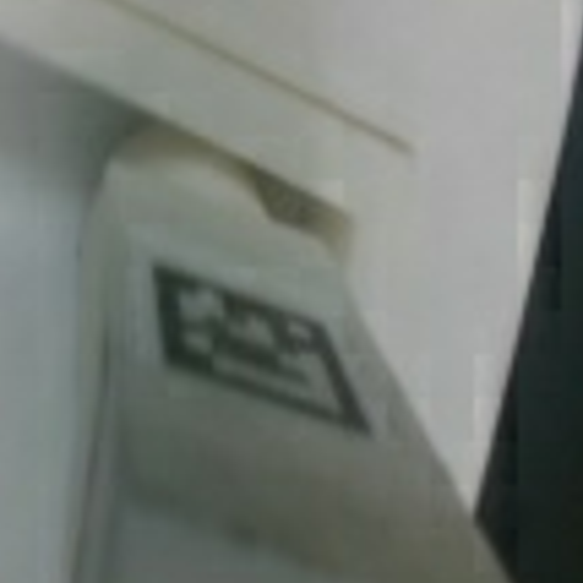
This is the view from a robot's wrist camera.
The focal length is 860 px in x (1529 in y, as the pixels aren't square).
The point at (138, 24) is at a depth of 10.8 cm.
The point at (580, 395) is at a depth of 16.1 cm.
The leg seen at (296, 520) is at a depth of 6.9 cm.
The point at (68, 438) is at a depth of 14.1 cm.
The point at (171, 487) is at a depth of 6.7 cm.
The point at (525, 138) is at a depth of 12.0 cm.
